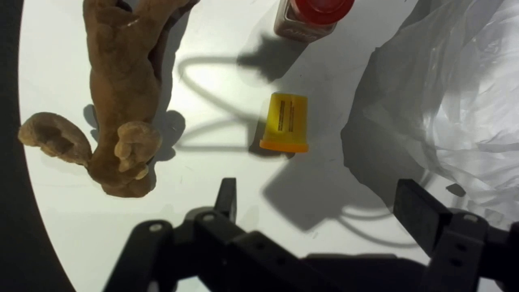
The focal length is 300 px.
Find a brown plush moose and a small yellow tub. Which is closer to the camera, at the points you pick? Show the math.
Brown plush moose: at (123, 76), depth ≈ 23.1 cm
Small yellow tub: at (287, 121), depth ≈ 30.1 cm
Depths: 23.1 < 30.1
Answer: brown plush moose
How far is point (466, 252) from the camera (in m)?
0.09
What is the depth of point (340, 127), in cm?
33.7
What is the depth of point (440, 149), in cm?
25.7
